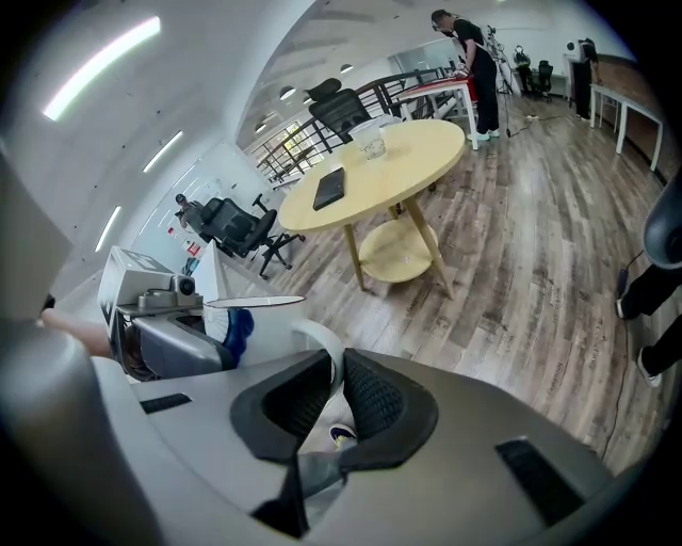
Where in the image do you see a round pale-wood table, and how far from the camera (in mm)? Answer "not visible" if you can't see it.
x=394, y=164, 292 millimetres
